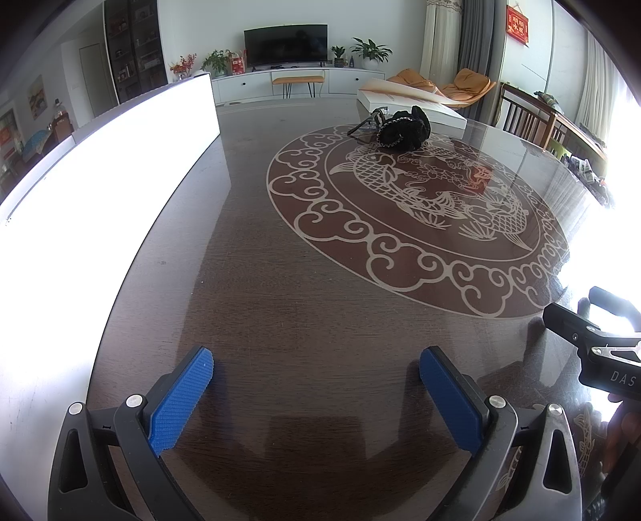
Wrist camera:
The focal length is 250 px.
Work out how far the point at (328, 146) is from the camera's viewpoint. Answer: 25.7 centimetres
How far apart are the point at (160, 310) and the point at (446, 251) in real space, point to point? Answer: 19.4 centimetres
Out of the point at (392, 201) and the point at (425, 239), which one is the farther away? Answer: the point at (392, 201)
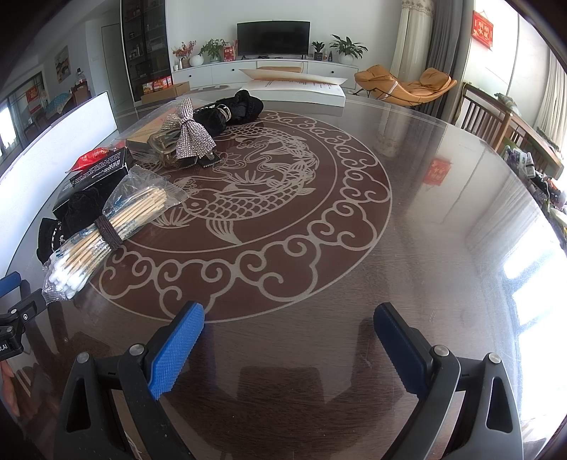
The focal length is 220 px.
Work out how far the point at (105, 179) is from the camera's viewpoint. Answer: 14.5 centimetres
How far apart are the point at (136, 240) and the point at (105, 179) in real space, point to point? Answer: 7.9 centimetres
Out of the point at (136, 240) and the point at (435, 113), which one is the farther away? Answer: the point at (435, 113)
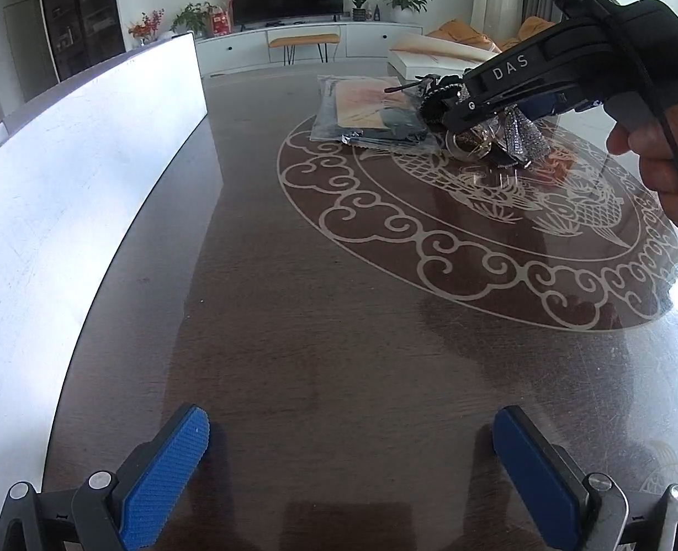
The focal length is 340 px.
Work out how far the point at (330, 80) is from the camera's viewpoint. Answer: 35.4 centimetres
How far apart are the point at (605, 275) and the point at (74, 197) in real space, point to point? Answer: 29.8 centimetres
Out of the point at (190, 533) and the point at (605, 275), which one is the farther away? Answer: the point at (605, 275)
